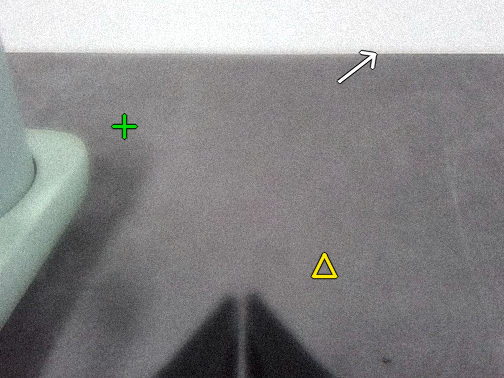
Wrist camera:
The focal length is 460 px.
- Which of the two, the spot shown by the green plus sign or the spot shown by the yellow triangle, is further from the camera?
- The spot shown by the green plus sign
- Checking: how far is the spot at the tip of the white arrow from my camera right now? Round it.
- 70 cm
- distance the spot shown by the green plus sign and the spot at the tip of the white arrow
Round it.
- 40 cm
